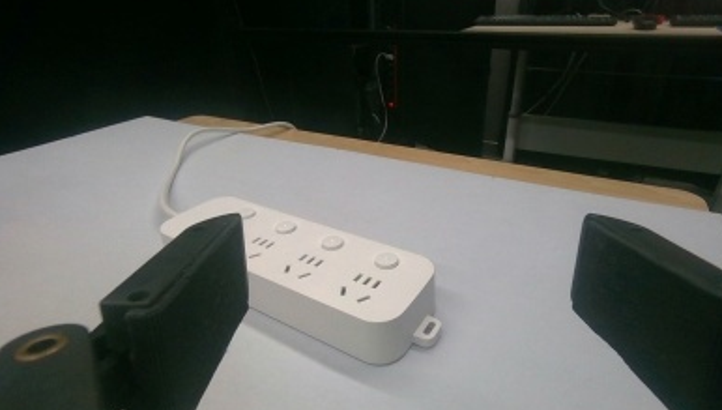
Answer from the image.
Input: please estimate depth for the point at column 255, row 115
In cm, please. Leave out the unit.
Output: 153.8
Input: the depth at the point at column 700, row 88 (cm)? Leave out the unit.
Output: 160.2
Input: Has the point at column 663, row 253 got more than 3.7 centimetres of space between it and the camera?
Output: yes
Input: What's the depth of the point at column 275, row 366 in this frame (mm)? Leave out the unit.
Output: 222
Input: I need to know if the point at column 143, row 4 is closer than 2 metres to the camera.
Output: yes
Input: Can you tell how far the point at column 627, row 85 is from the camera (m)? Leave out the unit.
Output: 1.732
